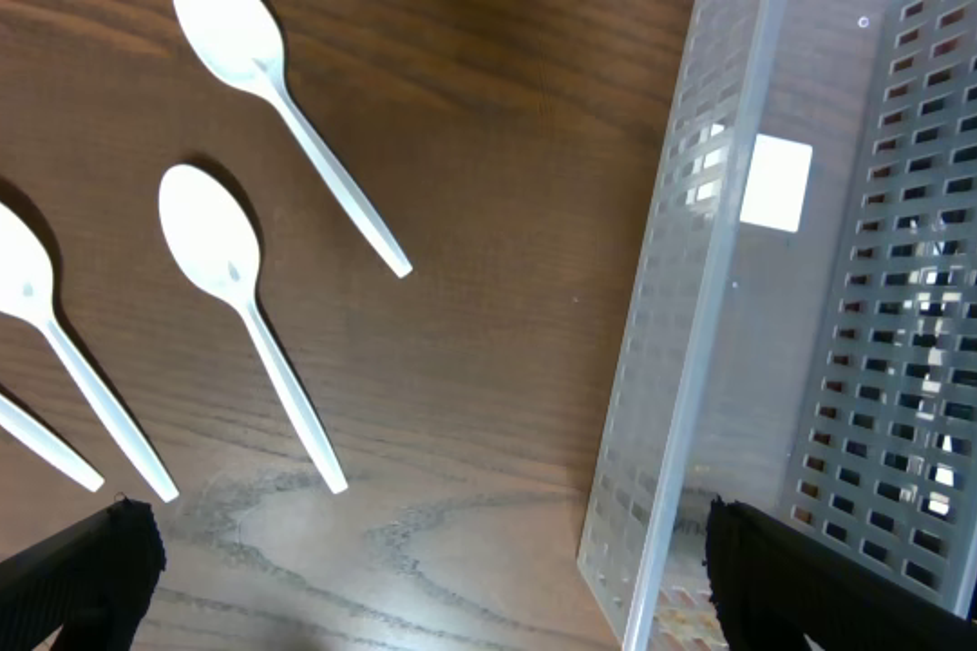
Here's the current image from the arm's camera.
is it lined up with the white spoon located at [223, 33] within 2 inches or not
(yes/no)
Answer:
No.
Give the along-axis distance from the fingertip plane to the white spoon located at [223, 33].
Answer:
About 222 millimetres.
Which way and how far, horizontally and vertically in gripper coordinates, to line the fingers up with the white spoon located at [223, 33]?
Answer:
Left 90 millimetres, up 75 millimetres.
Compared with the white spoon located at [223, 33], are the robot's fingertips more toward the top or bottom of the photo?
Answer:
Bottom.
